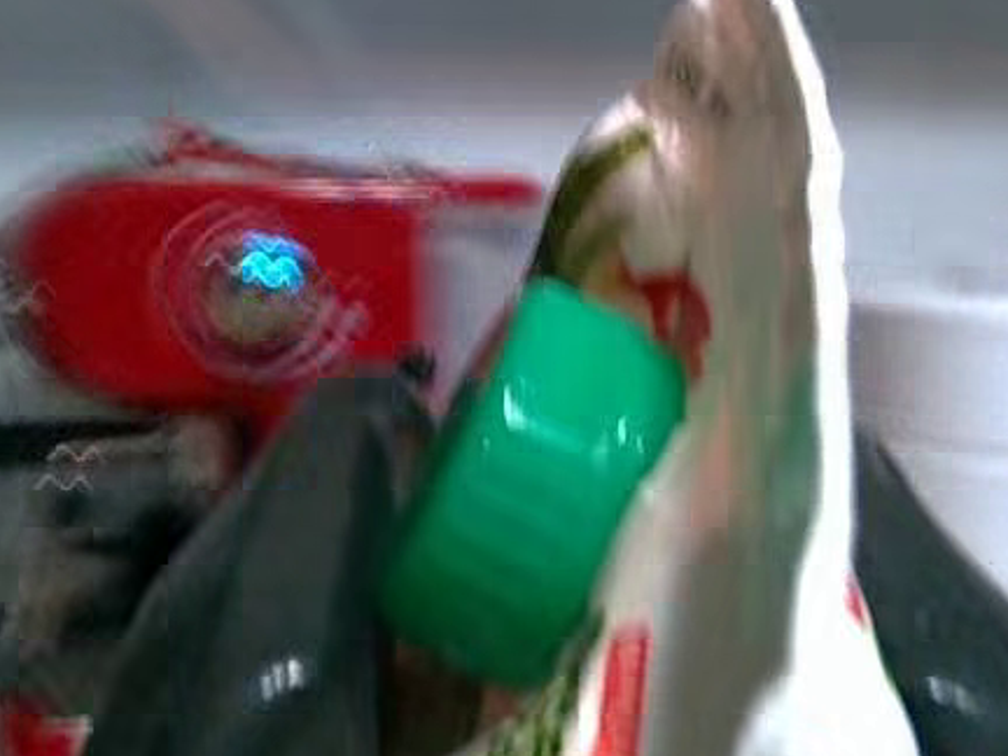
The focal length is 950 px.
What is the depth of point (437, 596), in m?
0.065
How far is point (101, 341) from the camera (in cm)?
37.6
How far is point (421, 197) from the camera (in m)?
0.410
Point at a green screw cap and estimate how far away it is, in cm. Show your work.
Position in the image: (542, 456)
Opposite edges: (447, 659), (615, 310)
Size in the image = sqrt((615 - 447)**2 + (659 - 310)**2) = 387 px
Physical size ~ 2.7 cm
Depth = focal length * physical size / size in the image = 950 * 2.7 / 387 = 6.6 cm
